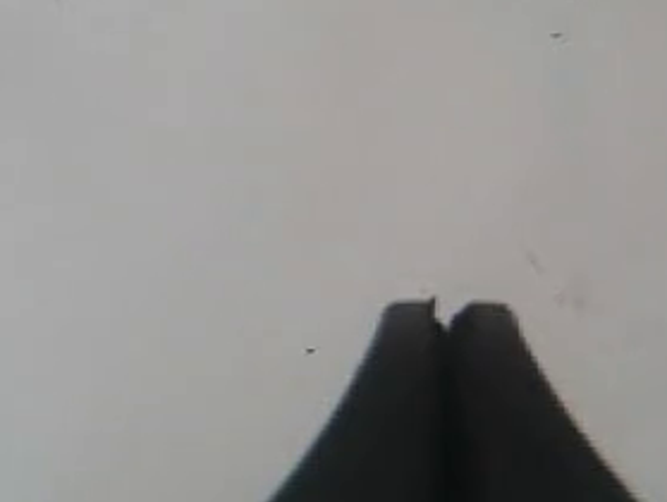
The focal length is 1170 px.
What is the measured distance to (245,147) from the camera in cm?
35.9

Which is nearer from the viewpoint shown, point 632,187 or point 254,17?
point 632,187

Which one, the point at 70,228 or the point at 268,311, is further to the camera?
the point at 70,228

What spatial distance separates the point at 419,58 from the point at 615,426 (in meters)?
0.130

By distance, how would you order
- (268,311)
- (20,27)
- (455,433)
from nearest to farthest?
(455,433)
(268,311)
(20,27)

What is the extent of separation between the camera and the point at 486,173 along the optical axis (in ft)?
0.979

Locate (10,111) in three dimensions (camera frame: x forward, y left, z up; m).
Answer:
(0.448, 0.120, 0.053)

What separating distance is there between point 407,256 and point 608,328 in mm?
61

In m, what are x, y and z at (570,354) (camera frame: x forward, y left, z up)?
(0.261, -0.052, -0.023)

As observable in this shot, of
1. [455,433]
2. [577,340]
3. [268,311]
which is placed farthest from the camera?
[268,311]

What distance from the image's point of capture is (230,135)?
1.202ft

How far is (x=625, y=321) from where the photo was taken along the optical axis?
25.6 centimetres

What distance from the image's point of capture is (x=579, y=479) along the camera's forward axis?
85mm

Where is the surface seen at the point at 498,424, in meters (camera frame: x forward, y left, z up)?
(0.093, -0.013, -0.013)

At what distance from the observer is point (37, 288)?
15.10 inches

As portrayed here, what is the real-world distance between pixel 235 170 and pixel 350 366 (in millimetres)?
87

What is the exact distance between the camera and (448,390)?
0.321ft

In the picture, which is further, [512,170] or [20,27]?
[20,27]

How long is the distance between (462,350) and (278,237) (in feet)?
0.748

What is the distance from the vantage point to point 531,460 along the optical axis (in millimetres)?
88

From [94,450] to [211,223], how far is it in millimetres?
68

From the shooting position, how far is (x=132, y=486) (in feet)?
1.044

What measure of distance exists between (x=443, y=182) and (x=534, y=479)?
0.223 m
